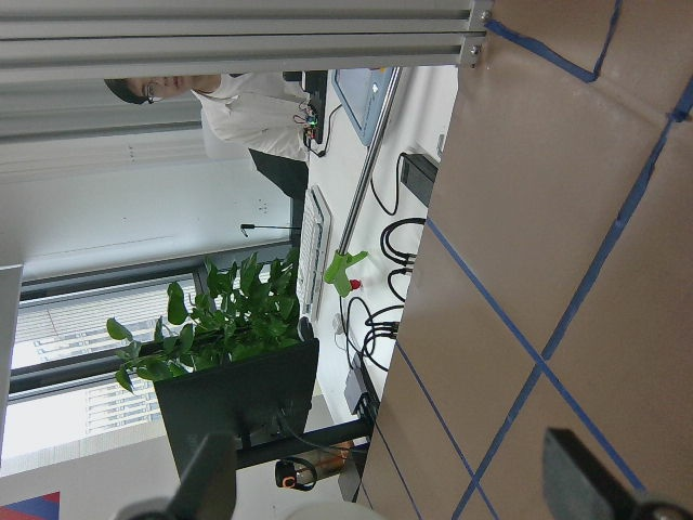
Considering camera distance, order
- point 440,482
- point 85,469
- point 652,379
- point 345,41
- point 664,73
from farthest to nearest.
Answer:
point 85,469 > point 440,482 > point 345,41 > point 652,379 > point 664,73

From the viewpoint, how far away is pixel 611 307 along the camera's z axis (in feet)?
1.29

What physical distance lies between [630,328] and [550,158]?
152 mm

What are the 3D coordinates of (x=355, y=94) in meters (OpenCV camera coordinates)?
(0.012, -0.297, 0.906)

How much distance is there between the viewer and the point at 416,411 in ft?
2.53

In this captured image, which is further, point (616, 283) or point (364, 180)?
point (364, 180)

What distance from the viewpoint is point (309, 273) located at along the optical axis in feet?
4.60

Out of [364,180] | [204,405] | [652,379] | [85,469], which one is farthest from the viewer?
[85,469]

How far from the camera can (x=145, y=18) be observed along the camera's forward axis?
1.183 feet

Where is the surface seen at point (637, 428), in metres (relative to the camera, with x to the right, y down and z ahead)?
(0.225, 0.131, 0.391)

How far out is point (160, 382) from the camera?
2.934 ft

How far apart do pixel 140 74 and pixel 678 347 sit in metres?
0.44

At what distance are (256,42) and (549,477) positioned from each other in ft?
1.22

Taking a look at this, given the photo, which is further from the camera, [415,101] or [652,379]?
[415,101]

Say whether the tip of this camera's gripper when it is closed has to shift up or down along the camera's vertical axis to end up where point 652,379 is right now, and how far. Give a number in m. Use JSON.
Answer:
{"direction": "down", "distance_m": 0.031}

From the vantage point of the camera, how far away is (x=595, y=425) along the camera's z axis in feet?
1.42

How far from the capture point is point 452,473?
69.8 cm

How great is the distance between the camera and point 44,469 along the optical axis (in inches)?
92.60

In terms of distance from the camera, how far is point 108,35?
14.03 inches

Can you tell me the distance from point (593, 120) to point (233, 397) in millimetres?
841

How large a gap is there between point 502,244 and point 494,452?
0.832 ft

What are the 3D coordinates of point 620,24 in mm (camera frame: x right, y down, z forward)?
(188, -163, 347)

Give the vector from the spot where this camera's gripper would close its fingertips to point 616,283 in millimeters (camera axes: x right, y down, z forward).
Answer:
(194, -40, 226)

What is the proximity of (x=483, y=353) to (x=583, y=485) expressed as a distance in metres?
0.47

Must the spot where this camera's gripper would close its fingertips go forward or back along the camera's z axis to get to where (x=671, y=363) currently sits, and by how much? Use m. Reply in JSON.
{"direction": "forward", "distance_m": 0.194}

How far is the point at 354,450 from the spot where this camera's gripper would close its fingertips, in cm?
109.7

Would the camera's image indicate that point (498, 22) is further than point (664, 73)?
Yes
